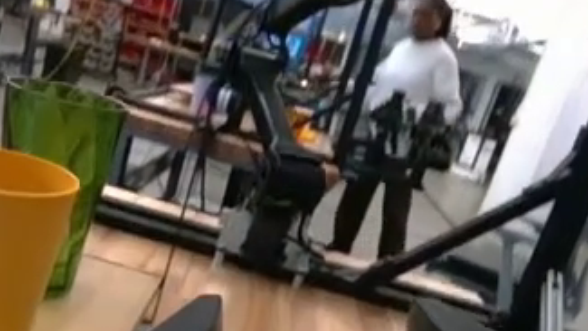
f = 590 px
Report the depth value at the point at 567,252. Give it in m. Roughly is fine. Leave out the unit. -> 0.76
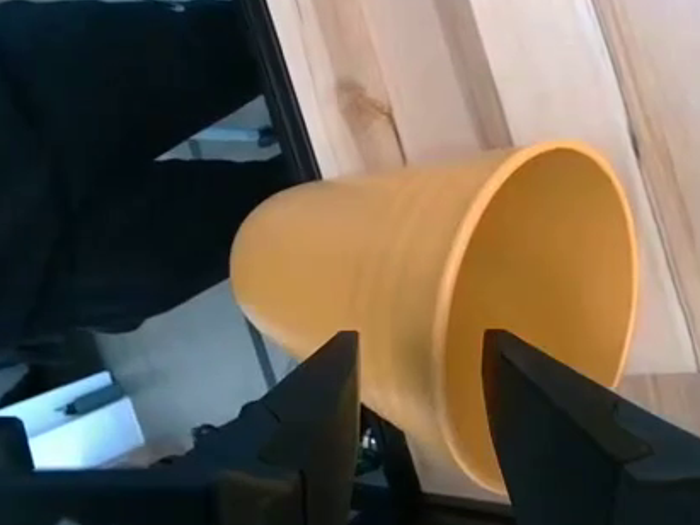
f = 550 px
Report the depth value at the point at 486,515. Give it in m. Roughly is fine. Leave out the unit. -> 0.22
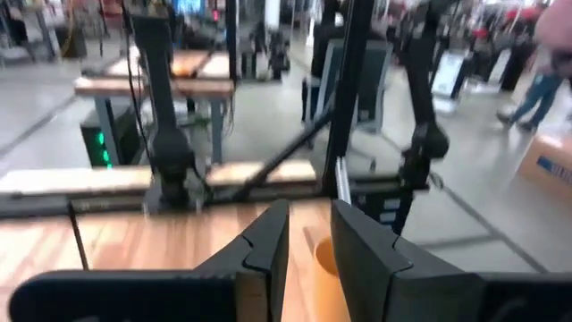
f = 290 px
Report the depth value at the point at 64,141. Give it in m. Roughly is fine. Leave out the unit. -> 2.48
